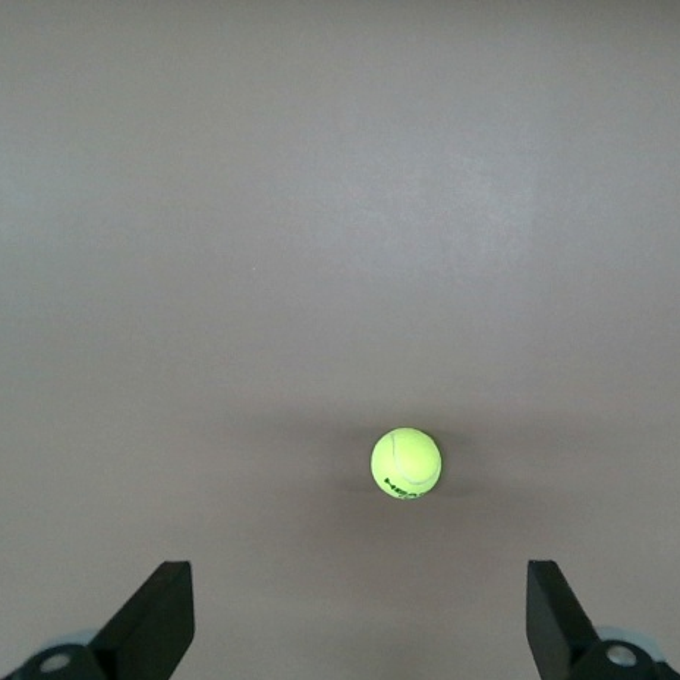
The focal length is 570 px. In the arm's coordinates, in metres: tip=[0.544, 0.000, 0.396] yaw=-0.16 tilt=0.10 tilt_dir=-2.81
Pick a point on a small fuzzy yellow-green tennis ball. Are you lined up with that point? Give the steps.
Small fuzzy yellow-green tennis ball: pixel (408, 457)
Going straight down, the gripper lands at: (424, 365)
Error right in the image ~ -0.013 m
Error up in the image ~ -0.073 m
Image right, in the arm's axes = (cos(yaw), sin(yaw)) = (cos(-0.16), sin(-0.16)) = (0.987, -0.159)
Image up, in the arm's axes = (-sin(yaw), cos(yaw)) = (0.159, 0.987)
Move = error right * image right + error up * image up = -0.013 * (0.987, -0.159) + (-0.073) * (0.159, 0.987) = (-0.024, -0.070) m
New position = tip + move = (0.544, 0.000) + (-0.024, -0.070) = (0.520, -0.070) m
Distance to move = sqrt((-0.024)**2 + (-0.070)**2) = 0.074 m
Lined up (within 0.02 m)? 0.074 >= 0.02, so no
